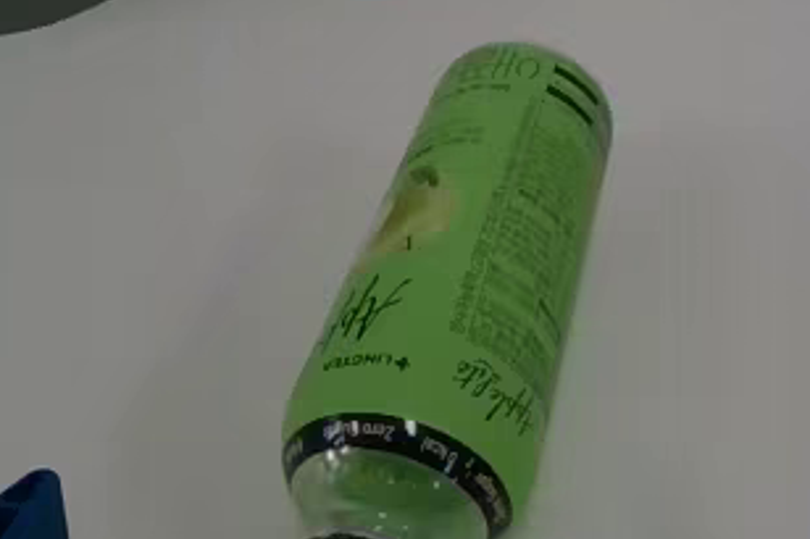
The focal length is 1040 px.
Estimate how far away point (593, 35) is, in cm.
47.0
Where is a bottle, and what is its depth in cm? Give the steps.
Position in the image: (424, 408)
Opposite edges: (315, 347), (551, 401)
Span in the image = √((551 - 315)² + (401 - 347)²) = 242 px
Real span ≈ 5.8 cm
Distance = focal length · real span / span in the image = 1040 · 5.8 / 242 = 24.9 cm
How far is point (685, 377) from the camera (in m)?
0.313
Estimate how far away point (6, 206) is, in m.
0.367
